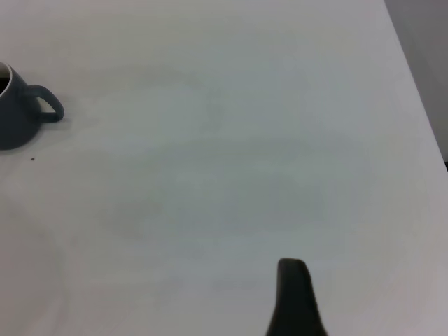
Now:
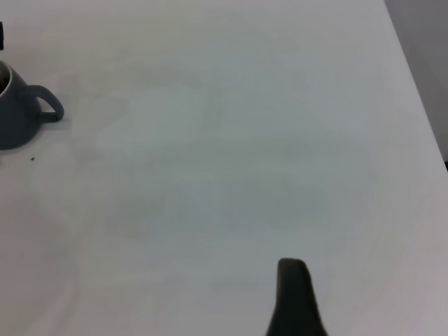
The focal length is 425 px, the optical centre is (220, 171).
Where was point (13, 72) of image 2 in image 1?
[13, 72]
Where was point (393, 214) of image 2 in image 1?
[393, 214]
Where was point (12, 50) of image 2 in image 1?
[12, 50]
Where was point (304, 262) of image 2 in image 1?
[304, 262]
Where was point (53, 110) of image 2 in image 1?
[53, 111]
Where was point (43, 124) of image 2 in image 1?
[43, 125]
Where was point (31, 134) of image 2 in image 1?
[31, 134]
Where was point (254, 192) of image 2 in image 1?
[254, 192]
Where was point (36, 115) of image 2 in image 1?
[36, 115]
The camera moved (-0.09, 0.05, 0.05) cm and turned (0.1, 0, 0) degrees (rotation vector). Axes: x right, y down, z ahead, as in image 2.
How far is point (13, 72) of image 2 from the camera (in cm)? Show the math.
Match in image 1: (13, 72)
Lens distortion: small
Corrected for the turn = (13, 72) rotated by (-0.1, 0, 0) degrees = (13, 73)
Shift in y = 73 - 72 = 1 px, too small to triangulate
Estimated depth ≈ 52.3 cm
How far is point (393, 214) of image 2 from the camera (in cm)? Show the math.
Match in image 1: (393, 214)
Lens distortion: small
Corrected for the turn = (393, 214) rotated by (-0.1, 0, 0) degrees = (393, 215)
Shift in y = 215 - 214 = 1 px, too small to triangulate
Estimated depth ≈ 52.1 cm
